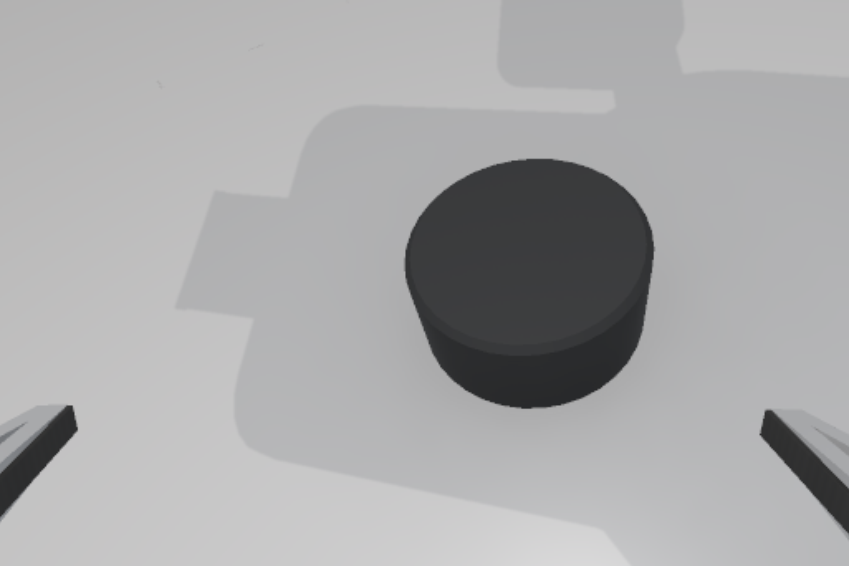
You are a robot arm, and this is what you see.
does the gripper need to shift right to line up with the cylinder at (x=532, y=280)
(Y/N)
Y
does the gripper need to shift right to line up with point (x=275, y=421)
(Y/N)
N
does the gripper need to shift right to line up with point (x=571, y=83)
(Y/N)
Y
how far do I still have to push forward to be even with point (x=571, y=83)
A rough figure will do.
Point (x=571, y=83): 4 inches.
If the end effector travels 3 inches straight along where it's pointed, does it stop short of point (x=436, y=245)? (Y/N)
N
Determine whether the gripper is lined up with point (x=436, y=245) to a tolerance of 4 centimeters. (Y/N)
Y
